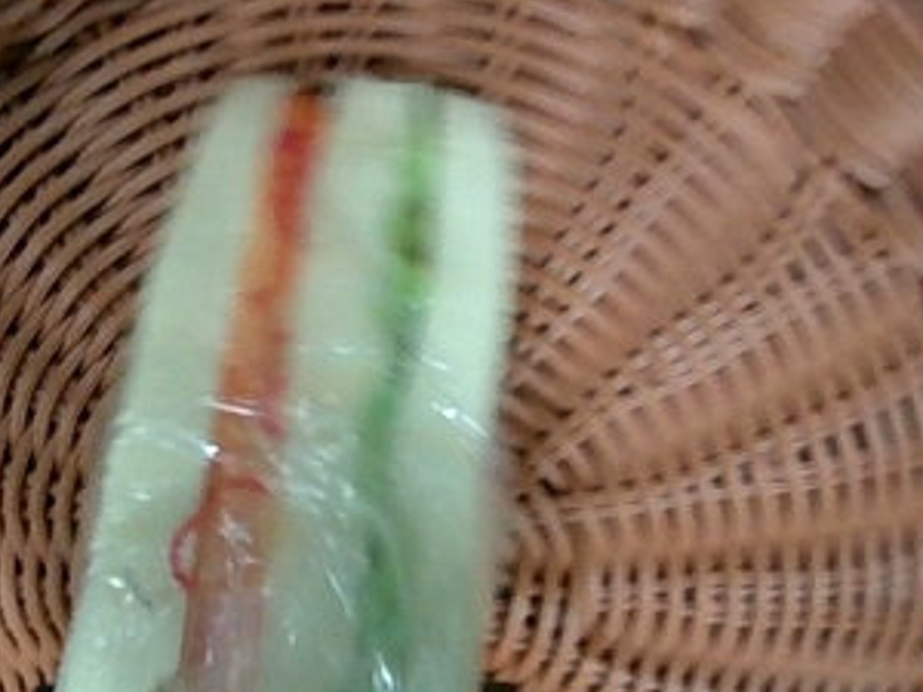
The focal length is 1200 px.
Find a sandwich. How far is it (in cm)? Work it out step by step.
Position in the image: (315, 398)
Edge pixels: (88, 517), (498, 565)
Apparent size = √((498 - 88)² + (565 - 517)²) = 413 px
Actual size ≈ 5.2 cm
Depth = focal length · actual size / apparent size = 1200 · 5.2 / 413 = 15.1 cm
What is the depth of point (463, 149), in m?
0.180
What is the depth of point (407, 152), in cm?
17.6
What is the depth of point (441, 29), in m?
0.198
